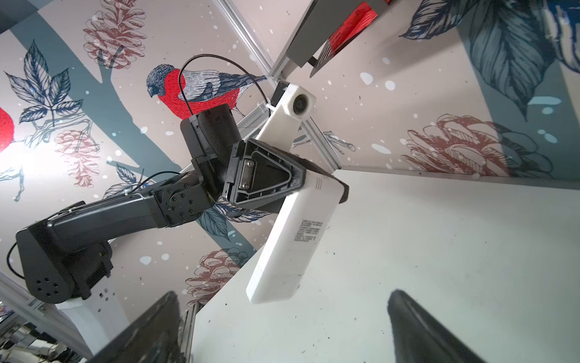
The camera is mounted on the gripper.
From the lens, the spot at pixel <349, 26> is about 10 inches away.
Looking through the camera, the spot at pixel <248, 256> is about 33 inches away.
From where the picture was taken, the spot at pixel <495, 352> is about 9 inches away.
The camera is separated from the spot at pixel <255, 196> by 8 inches.
